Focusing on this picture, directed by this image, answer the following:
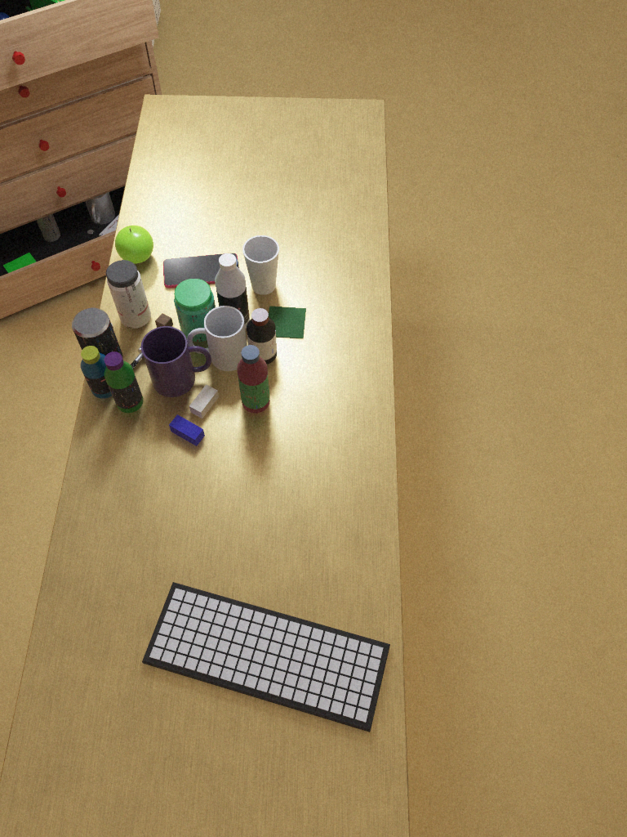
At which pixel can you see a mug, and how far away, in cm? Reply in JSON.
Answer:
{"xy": [223, 346], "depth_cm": 136.0}

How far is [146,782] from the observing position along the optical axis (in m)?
1.075

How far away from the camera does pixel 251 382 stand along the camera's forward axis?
129.2 cm

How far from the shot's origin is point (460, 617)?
1.837m

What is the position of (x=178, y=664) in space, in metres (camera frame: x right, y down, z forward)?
(-0.204, 0.372, 1.141)

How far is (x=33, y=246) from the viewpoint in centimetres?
240.5

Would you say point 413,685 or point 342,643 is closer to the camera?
point 342,643

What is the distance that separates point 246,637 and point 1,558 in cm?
101.2

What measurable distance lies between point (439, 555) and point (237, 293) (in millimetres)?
913

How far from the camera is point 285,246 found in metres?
1.586

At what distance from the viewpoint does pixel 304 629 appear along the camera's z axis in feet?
3.833

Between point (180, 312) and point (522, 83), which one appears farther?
point (522, 83)

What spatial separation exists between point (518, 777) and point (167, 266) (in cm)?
133.8

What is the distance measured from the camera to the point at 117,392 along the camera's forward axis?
1321 millimetres

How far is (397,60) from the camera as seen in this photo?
2920 mm

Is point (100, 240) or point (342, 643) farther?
point (100, 240)

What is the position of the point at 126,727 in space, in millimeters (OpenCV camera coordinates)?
(-275, 456, 1112)

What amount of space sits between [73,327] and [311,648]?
686 millimetres

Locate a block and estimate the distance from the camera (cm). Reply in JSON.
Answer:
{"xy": [187, 430], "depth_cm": 133.6}
